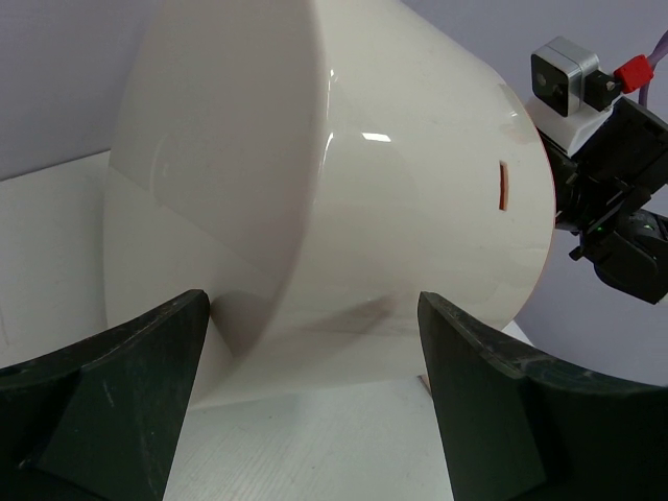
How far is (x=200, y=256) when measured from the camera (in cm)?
15.8

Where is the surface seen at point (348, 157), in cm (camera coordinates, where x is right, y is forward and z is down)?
(0.7, 12.4, -2.9)

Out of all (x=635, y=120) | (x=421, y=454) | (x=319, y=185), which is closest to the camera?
(x=319, y=185)

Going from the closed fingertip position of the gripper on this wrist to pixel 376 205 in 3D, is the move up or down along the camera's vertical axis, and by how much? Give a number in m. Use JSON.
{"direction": "up", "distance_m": 0.033}

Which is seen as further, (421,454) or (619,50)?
(619,50)

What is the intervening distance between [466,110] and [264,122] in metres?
0.08

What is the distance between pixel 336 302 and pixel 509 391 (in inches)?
2.75

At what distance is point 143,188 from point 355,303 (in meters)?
0.13

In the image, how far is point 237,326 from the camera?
0.14m

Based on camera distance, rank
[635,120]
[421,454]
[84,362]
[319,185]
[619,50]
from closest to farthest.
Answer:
[84,362]
[319,185]
[635,120]
[421,454]
[619,50]

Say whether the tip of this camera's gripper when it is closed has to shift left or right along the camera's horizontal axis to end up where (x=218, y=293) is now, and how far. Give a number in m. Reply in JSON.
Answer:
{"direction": "left", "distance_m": 0.034}

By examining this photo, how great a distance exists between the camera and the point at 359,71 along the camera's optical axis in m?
0.13

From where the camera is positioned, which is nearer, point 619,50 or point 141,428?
point 141,428

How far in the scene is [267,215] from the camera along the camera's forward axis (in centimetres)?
13.0

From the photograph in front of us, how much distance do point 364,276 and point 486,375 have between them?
59 mm

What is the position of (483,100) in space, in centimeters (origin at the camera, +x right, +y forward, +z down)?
(6.8, 17.7, -6.7)

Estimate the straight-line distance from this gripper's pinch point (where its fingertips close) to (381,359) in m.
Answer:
0.04

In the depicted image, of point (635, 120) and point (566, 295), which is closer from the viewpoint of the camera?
point (635, 120)

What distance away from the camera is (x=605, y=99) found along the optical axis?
27.8 centimetres

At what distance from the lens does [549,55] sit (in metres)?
0.28

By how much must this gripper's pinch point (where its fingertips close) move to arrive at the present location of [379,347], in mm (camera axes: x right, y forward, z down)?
(26, 13, 20)

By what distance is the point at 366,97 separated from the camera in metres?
0.13

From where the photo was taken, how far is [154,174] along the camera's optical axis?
19.3 cm

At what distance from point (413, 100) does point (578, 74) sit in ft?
0.65

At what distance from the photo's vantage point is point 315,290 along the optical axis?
0.13 metres

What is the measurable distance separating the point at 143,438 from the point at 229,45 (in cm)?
13.7

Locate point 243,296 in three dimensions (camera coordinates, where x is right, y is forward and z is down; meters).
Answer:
(-0.028, 0.138, 0.014)
